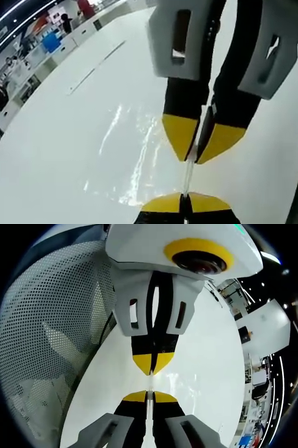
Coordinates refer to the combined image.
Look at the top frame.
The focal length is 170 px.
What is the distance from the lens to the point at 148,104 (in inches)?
11.88

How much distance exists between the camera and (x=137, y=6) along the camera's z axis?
2.891 m

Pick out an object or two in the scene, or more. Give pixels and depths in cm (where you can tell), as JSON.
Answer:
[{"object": "clear plastic zip bag", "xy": [130, 161]}, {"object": "white table", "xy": [55, 202], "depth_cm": 24.9}]

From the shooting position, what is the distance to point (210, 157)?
0.120m

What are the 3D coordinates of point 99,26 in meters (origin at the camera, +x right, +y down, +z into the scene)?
(-1.025, -1.620, 2.968)

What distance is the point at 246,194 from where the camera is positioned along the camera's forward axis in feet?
0.458

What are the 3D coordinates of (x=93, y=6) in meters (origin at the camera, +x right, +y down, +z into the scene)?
(-1.627, -2.773, 3.881)

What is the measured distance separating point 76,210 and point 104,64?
443 mm

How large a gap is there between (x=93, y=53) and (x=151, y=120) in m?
0.565

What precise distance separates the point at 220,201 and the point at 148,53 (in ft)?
1.364

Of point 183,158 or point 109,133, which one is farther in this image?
point 109,133

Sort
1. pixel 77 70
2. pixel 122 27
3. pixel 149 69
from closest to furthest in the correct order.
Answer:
pixel 149 69 → pixel 77 70 → pixel 122 27

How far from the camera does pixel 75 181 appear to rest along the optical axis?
0.259 meters

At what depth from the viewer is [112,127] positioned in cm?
30.5

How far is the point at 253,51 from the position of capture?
0.236 ft

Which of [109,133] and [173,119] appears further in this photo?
[109,133]

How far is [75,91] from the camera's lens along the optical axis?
1.664 ft

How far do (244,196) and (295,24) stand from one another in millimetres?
159
